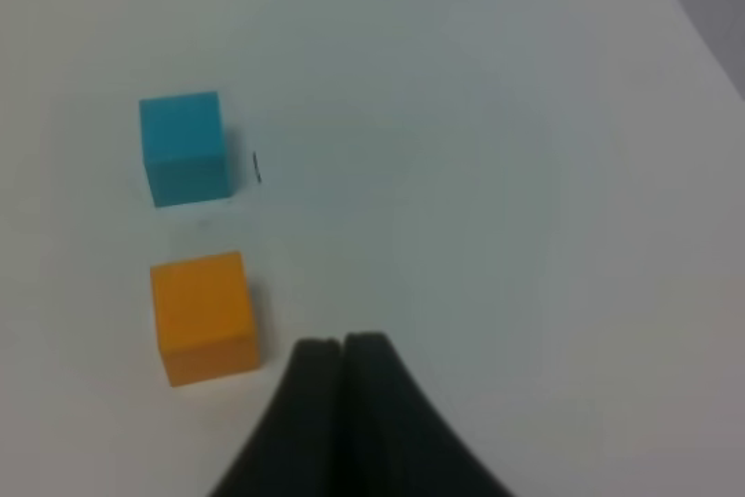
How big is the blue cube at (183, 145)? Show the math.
True size ≈ 5.4 cm
Endpoints: (176, 96), (191, 201)
Size in the image = √((191 - 176)² + (201 - 96)²) = 106 px
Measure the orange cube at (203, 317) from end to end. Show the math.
True size ≈ 5.3 cm
Endpoints: (193, 260), (214, 377)
Size in the image = √((214 - 193)² + (377 - 260)²) = 119 px
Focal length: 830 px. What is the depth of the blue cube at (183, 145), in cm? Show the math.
Depth = focal length × true size / size in the image = 830 × 5.4 / 106 = 42.3 cm
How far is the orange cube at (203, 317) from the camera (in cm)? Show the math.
Depth = focal length × true size / size in the image = 830 × 5.3 / 119 = 37.0 cm
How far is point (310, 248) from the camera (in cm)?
41.6
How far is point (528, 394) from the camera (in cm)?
37.0
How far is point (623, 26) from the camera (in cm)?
51.0
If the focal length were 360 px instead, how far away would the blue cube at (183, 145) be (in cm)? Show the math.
Depth = focal length × true size / size in the image = 360 × 5.4 / 106 = 18.3 cm
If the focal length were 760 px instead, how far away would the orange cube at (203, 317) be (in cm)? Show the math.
Depth = focal length × true size / size in the image = 760 × 5.3 / 119 = 33.8 cm
